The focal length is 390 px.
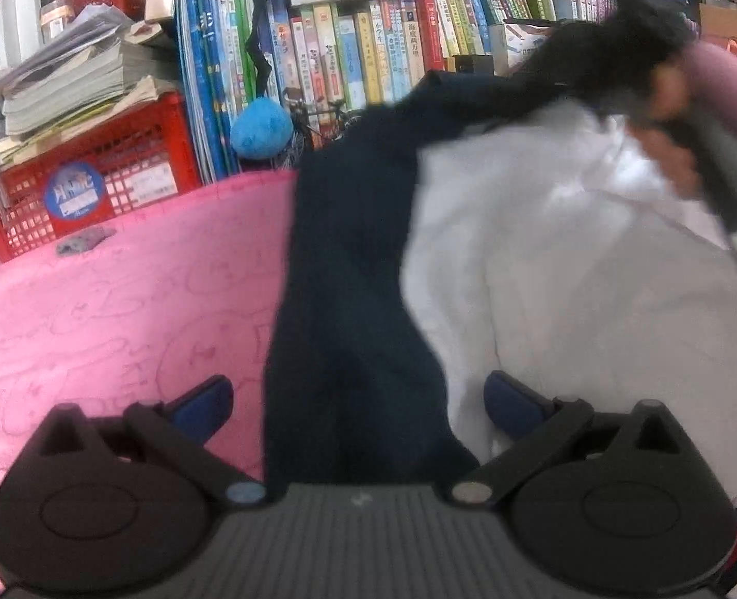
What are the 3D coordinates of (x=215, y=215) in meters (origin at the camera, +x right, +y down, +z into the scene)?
(-0.155, -0.085, 0.364)

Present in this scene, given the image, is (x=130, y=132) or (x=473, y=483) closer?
(x=473, y=483)

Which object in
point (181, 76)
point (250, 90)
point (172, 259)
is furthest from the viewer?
point (250, 90)

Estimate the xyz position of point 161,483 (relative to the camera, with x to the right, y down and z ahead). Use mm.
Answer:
(-37, 33, 56)

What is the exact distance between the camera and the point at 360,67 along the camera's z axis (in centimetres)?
47.7

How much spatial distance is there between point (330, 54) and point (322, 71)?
2.7cm

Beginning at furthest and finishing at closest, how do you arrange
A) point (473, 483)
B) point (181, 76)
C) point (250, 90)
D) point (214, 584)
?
point (250, 90) → point (181, 76) → point (473, 483) → point (214, 584)

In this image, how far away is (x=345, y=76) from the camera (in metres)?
0.471

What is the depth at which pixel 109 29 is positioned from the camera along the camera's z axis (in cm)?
28.2

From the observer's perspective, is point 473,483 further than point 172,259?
No

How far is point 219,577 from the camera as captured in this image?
4.0cm

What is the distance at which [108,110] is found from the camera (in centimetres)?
30.0

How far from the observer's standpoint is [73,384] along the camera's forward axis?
175 millimetres

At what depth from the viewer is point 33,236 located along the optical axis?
1.292 feet

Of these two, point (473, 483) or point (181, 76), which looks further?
point (181, 76)

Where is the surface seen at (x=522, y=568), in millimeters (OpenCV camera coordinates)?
(22, 38, 41)

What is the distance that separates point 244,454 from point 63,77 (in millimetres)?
466

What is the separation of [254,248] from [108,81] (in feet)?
0.902

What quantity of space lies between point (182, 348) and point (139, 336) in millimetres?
42

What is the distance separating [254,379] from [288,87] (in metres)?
0.425

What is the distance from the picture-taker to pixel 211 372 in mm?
180

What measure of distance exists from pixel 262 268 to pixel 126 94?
0.891 feet

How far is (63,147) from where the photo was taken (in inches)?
13.86
